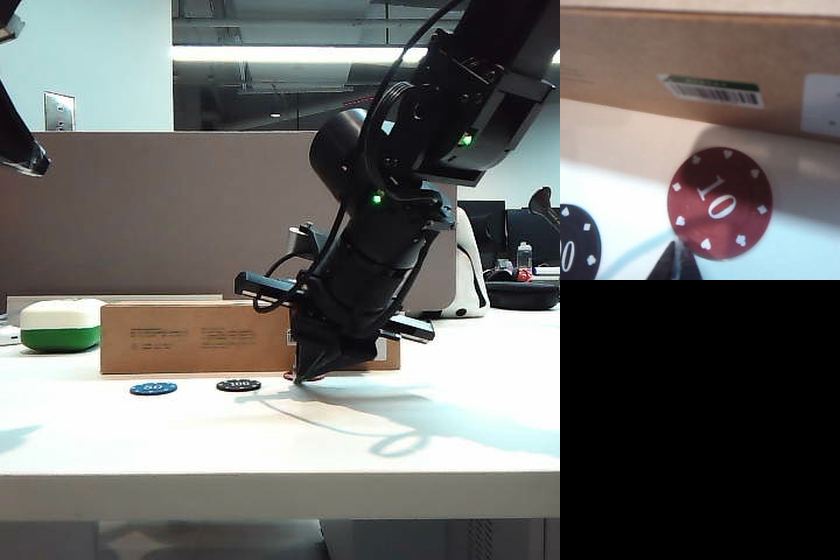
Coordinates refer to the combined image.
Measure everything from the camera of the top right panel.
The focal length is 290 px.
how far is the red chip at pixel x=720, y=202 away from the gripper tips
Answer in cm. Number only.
2.0

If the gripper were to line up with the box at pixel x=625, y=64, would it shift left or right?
left

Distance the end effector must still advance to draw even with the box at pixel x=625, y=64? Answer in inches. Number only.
0.4

